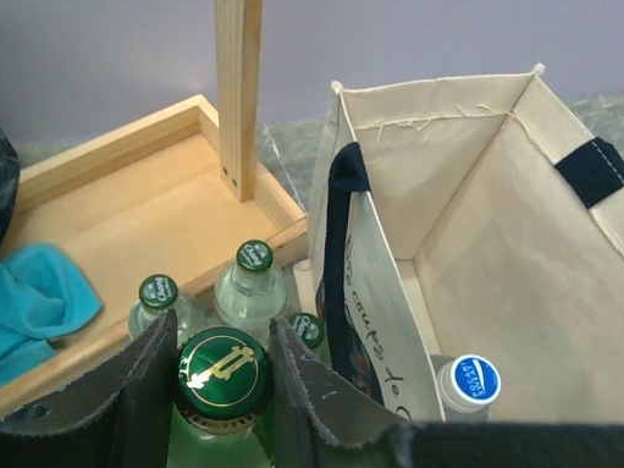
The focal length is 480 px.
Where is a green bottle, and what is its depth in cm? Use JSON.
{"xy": [250, 288], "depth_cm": 36.8}
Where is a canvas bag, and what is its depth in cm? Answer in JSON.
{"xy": [481, 237], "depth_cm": 40.9}
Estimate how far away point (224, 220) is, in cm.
56.2
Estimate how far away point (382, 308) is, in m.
0.276
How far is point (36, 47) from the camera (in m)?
0.508
